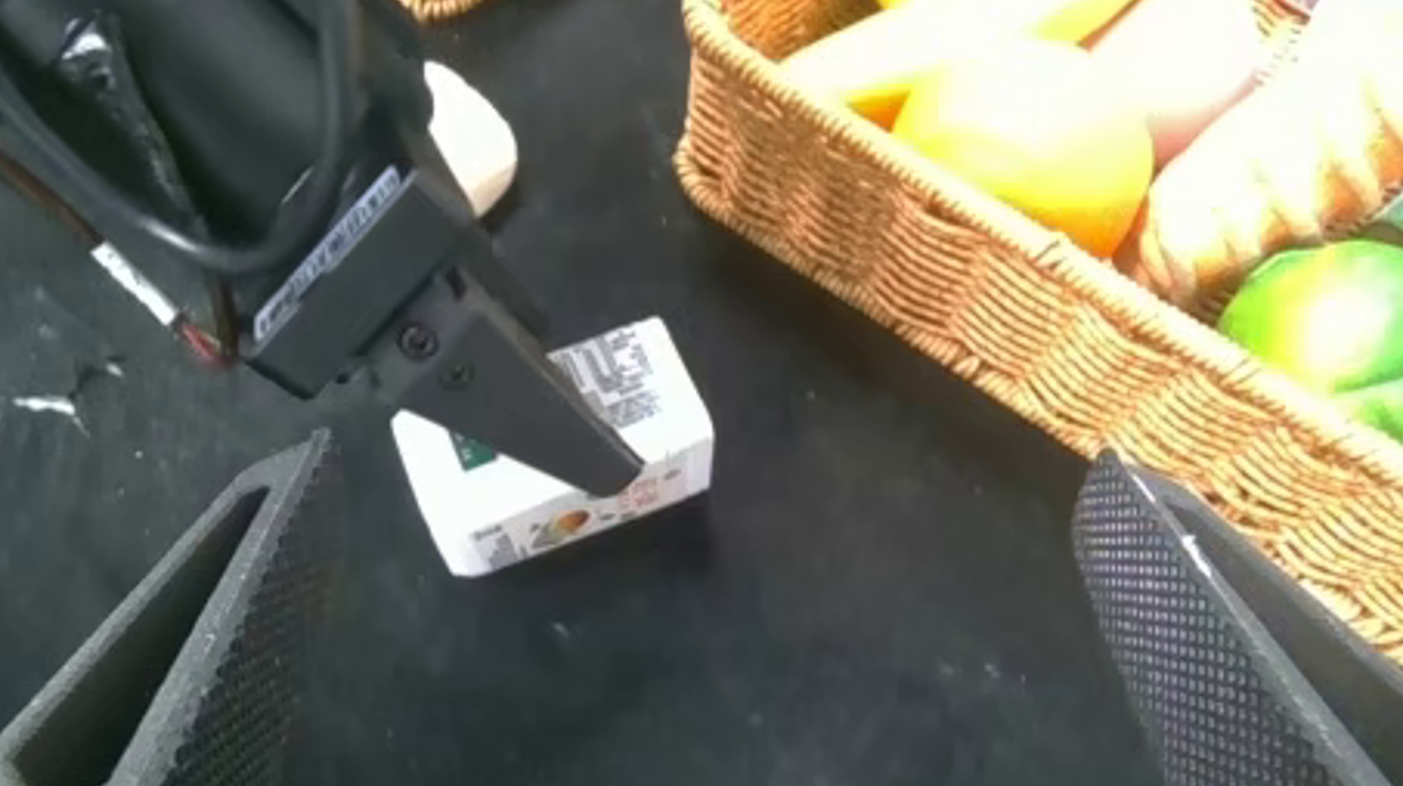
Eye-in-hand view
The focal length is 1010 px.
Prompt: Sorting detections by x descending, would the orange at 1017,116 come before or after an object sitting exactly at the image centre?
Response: before

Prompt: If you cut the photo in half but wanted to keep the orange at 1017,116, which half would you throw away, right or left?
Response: left

